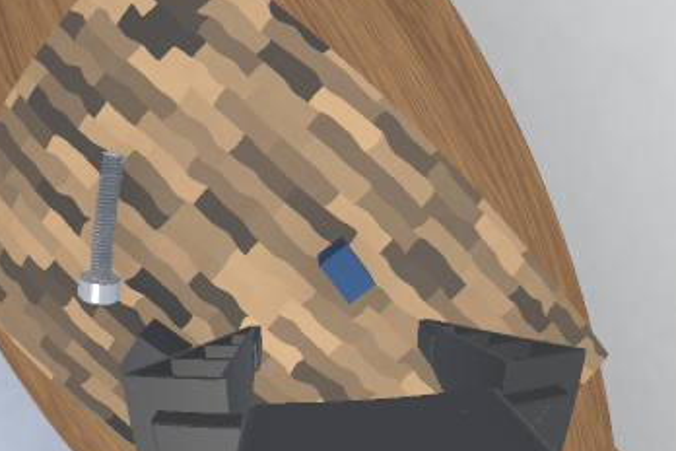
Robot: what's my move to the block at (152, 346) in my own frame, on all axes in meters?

The move is 0.132 metres to the left, 0.072 metres down and 0.152 metres forward.

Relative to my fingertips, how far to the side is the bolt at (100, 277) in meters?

0.180 metres to the left.

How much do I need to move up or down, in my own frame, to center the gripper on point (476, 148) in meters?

0.087 metres up.

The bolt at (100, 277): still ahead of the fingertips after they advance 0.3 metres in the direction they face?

No

